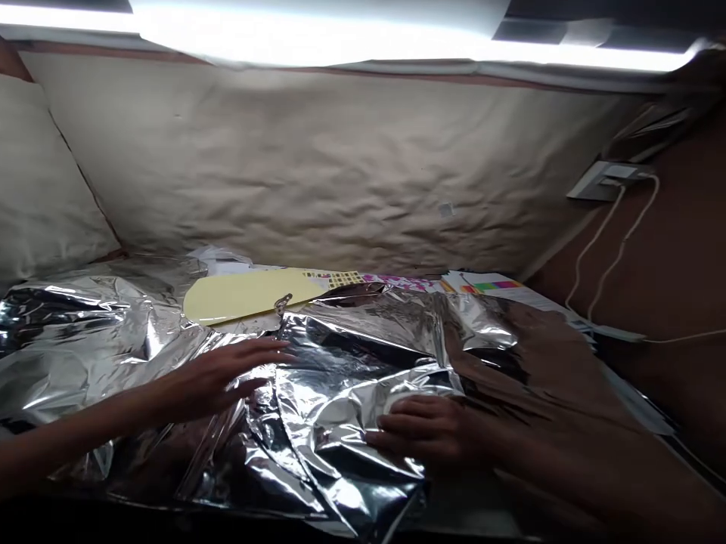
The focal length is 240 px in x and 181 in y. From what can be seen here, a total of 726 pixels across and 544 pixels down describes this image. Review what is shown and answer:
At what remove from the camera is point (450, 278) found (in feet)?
2.42

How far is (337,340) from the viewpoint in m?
0.45

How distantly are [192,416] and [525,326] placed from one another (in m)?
0.63

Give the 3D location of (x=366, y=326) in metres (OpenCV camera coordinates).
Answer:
(0.003, 0.156, 0.528)

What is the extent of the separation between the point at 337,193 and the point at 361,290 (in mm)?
317

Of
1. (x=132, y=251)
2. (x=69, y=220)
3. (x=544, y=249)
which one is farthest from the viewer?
(x=544, y=249)

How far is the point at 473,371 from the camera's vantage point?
1.580 ft

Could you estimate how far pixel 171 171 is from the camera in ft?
1.43

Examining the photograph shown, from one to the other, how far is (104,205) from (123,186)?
115mm

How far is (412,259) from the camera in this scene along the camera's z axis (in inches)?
28.35

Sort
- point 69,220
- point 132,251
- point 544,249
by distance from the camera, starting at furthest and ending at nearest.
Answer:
point 544,249, point 132,251, point 69,220

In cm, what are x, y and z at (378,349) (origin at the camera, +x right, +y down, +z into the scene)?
(2.4, 19.2, 46.4)

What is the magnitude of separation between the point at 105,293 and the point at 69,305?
0.192ft

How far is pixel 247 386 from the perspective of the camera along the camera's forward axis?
25.6 centimetres

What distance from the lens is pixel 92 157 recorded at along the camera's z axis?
0.41 m

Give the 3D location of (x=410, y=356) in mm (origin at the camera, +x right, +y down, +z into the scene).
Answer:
(82, 206, 472)

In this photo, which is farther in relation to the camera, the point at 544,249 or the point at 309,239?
the point at 544,249

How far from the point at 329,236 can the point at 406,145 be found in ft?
0.97

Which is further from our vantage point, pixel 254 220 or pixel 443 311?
pixel 443 311

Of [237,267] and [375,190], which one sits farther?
[237,267]

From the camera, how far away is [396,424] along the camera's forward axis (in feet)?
0.99

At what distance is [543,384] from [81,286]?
2.978 feet

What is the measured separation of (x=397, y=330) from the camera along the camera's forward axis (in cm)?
54.2
